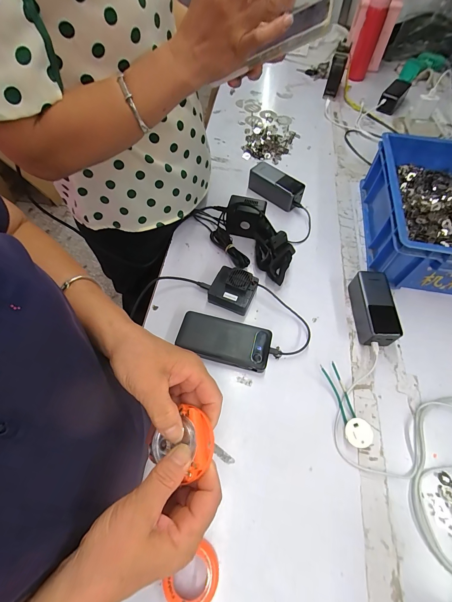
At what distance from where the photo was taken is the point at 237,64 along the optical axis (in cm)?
34.6

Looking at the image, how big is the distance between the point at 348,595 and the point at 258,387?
0.870ft

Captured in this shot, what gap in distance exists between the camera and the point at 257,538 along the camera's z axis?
0.36 meters

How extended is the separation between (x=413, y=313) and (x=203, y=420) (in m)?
0.49

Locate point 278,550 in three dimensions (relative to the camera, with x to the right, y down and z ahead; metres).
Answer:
(0.067, 0.316, 0.359)

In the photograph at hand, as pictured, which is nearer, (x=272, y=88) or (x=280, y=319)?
(x=280, y=319)

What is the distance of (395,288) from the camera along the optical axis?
0.57 m

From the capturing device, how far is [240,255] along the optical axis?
570mm

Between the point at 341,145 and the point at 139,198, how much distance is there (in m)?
0.68

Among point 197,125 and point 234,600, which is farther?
point 197,125

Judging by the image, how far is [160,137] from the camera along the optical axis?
45.9cm

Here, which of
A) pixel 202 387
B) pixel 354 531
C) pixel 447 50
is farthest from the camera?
pixel 447 50

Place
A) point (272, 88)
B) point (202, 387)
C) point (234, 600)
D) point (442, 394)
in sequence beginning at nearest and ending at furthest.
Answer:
1. point (202, 387)
2. point (234, 600)
3. point (442, 394)
4. point (272, 88)

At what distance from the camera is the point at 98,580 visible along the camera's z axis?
0.18 metres

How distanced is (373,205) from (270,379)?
19.37 inches

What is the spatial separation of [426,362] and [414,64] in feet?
4.69

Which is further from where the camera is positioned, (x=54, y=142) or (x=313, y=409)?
(x=313, y=409)

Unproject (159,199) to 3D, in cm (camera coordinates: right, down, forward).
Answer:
(-12.2, -18.6, 51.9)

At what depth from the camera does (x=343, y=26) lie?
49.90 inches

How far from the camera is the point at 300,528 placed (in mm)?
371

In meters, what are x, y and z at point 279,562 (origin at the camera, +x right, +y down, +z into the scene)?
(0.067, 0.327, 0.354)

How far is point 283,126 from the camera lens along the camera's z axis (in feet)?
2.83

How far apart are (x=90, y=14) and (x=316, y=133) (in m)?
0.74
